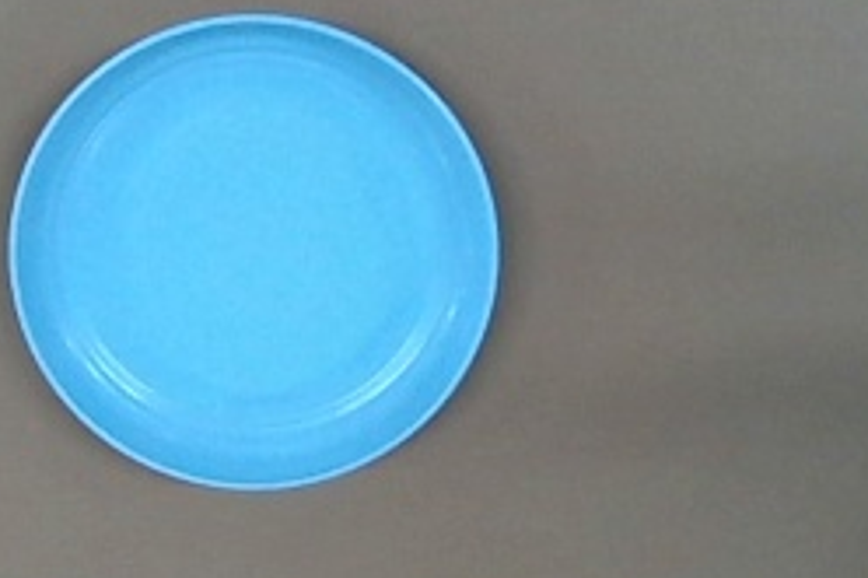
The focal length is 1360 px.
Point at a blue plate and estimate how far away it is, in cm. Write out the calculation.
Pixel: (253, 250)
Edge pixels: (8, 252), (502, 252)
Size in pixels = 502 - 8 = 494 px
Actual size ≈ 20.2 cm
Depth = focal length · actual size / size in pixels = 1360 · 20.2 / 494 = 55.6 cm
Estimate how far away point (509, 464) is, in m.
0.594
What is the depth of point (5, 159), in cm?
56.9
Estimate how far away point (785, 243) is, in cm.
57.1
